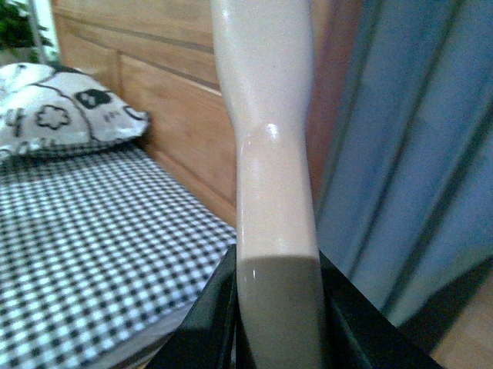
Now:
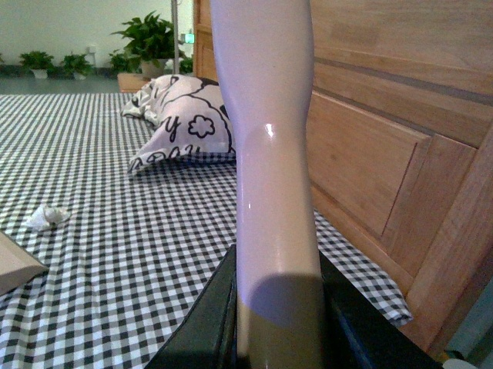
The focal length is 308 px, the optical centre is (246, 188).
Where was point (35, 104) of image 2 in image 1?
hidden
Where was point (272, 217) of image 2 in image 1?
[275, 217]
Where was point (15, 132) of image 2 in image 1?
hidden
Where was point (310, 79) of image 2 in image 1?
[311, 80]
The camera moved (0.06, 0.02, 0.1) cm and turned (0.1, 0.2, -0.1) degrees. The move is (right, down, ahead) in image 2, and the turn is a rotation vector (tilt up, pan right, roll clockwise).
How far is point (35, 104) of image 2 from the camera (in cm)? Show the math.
In image 1: hidden, so can't triangulate
Estimated depth ≈ 115.4 cm
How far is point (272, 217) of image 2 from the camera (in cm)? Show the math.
In image 1: (275, 217)
Lens distortion: small
Corrected for the turn = (275, 217) rotated by (-0.1, -0.2, 0.1) degrees = (274, 218)
Shift in x = 274 − 272 = 2 px, too small to triangulate
Estimated depth ≈ 8.2 cm
